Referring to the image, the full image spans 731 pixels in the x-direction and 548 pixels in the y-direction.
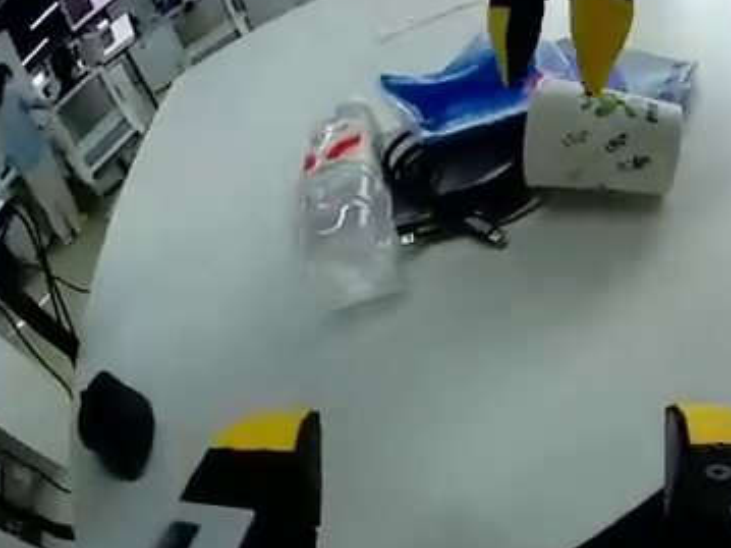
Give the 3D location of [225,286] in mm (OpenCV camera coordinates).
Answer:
(-109, 11, 317)

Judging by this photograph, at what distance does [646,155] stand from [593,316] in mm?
87

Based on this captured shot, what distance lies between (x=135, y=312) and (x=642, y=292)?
39.4cm

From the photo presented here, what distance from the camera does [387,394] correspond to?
0.207 metres

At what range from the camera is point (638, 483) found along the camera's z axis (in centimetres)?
12.9

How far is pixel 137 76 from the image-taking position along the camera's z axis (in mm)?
3274

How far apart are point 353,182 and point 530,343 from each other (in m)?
0.131

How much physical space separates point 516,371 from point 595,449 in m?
0.052

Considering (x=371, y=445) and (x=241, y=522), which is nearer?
(x=241, y=522)

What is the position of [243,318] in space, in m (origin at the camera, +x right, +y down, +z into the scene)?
(-0.085, 0.031, 0.287)

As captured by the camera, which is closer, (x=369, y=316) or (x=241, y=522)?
(x=241, y=522)

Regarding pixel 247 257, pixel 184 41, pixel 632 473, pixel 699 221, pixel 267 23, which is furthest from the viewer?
pixel 184 41

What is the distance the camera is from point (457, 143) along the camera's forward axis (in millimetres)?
283

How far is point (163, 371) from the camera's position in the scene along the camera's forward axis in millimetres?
292

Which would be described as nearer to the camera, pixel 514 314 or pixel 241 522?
pixel 241 522

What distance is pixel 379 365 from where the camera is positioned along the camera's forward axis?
0.718ft

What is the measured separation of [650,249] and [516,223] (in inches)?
3.12

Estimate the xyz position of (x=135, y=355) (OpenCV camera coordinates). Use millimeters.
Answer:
(-198, 71, 320)

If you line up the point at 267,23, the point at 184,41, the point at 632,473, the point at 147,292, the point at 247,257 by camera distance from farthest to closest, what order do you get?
the point at 184,41, the point at 267,23, the point at 147,292, the point at 247,257, the point at 632,473

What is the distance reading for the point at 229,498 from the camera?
8.2cm

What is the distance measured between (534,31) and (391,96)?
107mm

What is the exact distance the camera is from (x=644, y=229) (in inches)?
7.62

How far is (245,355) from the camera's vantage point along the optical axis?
0.265m
